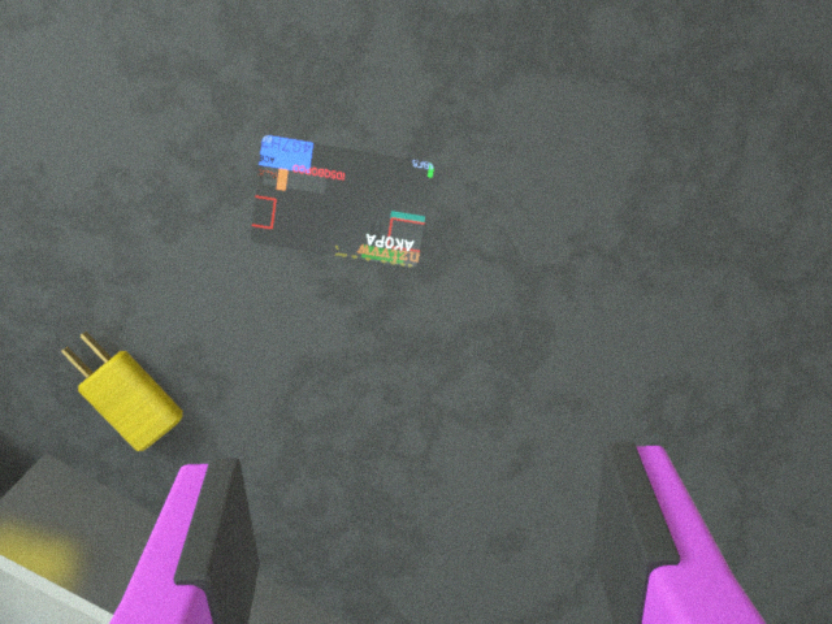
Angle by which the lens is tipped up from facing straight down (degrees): 14
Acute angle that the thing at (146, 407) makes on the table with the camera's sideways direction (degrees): 52
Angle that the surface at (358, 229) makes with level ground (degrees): 0
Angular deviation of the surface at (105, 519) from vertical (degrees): 0
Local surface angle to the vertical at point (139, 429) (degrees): 90
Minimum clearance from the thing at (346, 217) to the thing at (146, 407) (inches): 3.4
